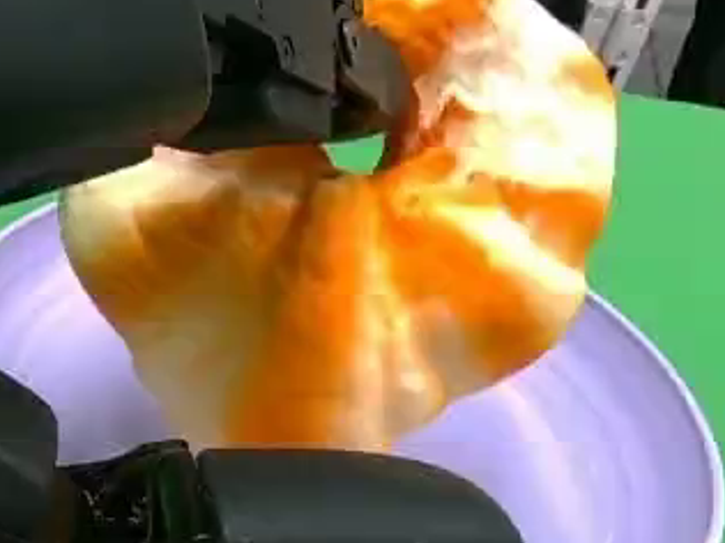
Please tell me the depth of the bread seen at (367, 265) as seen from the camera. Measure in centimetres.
Roughly 15.4cm from the viewpoint.
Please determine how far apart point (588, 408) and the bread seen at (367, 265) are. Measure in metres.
My estimate is 0.129m.
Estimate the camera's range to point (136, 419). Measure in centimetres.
22.2cm, roughly.
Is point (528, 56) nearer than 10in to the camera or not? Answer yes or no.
yes
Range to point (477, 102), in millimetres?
Around 168mm.
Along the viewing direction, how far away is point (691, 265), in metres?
That's 0.383m.
